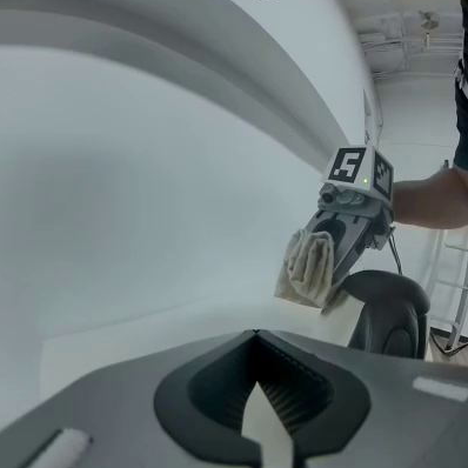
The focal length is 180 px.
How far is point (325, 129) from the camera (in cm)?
66.9
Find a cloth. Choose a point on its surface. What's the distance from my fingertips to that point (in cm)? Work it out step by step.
Where the fingertips would meet: pixel (270, 328), depth ≈ 11.0 cm
Cloth: pixel (303, 281), depth ≈ 19.8 cm
Ahead = object depth - fingertip depth = 19.8 - 11.0 = 8.8 cm
Right of the fingertips ≈ 4.4 cm
Down from the fingertips ≈ -1.4 cm
Total distance = √(ahead² + right² + down²) = √(8.8² + 4.4² + (-1.4)²) = 9.9 cm
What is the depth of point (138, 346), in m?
0.274
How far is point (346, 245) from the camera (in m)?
0.216
